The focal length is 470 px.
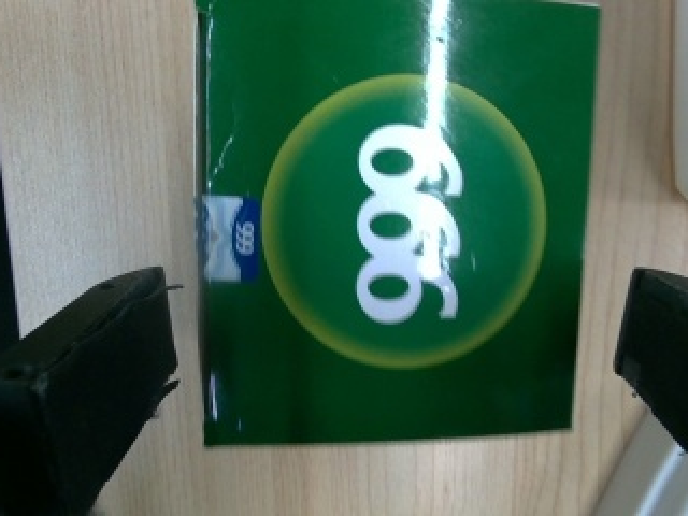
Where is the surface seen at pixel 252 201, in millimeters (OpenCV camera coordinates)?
(-16, -10, 84)

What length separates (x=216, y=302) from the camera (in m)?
0.086

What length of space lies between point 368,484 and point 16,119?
0.564ft

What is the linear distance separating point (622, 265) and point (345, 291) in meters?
0.135

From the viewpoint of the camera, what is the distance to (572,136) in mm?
88

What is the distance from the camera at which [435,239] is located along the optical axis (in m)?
0.087

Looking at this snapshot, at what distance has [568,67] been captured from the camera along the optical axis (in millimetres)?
86

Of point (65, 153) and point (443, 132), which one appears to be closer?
point (443, 132)

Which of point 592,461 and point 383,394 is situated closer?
point 383,394

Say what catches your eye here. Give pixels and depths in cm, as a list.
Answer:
- glossy green cardboard box (390, 220): 8.6 cm

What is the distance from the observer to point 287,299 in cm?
8.6

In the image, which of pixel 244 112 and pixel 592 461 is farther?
pixel 592 461

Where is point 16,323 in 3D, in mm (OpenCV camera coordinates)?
(-170, 34, 245)

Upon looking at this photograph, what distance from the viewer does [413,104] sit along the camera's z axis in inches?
3.31

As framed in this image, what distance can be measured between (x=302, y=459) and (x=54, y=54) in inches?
6.20

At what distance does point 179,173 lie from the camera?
0.155 m

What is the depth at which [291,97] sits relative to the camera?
0.270ft
